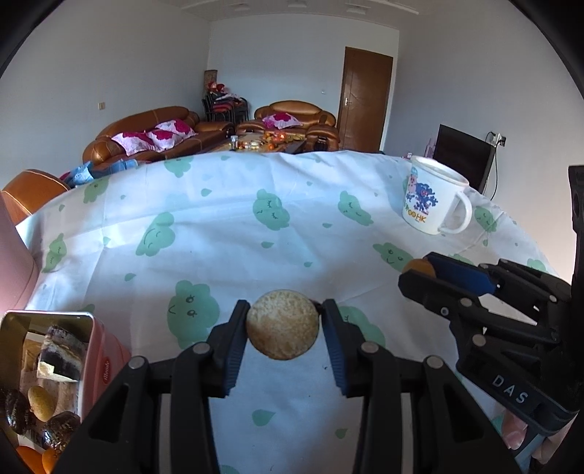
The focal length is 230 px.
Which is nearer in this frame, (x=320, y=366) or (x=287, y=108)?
(x=320, y=366)

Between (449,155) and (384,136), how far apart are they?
8.750ft

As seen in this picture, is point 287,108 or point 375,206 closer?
point 375,206

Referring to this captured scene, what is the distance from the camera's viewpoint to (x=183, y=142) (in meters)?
2.20

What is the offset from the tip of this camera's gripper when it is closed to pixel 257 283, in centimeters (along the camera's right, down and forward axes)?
(-2.4, -0.5, 6.3)

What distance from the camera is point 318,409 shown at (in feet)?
0.37

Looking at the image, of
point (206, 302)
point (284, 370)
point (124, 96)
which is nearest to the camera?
point (284, 370)

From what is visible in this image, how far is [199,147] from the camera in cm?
226.9

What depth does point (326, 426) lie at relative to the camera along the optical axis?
0.10 m

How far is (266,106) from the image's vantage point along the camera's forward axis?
10.712 ft

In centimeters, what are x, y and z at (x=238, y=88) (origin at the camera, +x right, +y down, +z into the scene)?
(-88.1, -301.9, 330.3)

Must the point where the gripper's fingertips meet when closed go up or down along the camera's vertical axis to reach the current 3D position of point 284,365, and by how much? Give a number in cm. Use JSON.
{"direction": "down", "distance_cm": 4.3}

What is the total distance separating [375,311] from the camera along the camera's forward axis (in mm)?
175

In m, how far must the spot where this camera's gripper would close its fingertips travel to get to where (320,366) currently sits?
0.05

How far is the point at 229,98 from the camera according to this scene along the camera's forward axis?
309.6 centimetres

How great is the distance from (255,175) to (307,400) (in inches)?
10.42

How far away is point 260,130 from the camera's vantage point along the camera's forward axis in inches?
113.55

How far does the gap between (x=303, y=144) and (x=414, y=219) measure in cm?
199.8

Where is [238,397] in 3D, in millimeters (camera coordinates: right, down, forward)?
(-29, 93, 116)

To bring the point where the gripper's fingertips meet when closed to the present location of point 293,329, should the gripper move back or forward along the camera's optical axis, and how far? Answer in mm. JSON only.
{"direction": "back", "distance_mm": 35}

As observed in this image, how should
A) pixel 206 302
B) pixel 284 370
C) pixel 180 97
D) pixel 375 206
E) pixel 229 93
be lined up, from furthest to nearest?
pixel 229 93 > pixel 180 97 > pixel 375 206 > pixel 206 302 > pixel 284 370

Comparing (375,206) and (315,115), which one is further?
(315,115)

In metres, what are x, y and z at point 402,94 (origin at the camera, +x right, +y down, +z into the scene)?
(1.899, -2.526, 2.621)

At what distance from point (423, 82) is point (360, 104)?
145.1cm

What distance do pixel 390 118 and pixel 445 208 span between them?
414.2 centimetres

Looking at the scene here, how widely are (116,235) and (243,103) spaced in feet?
13.40

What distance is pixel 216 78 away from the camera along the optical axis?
3198mm
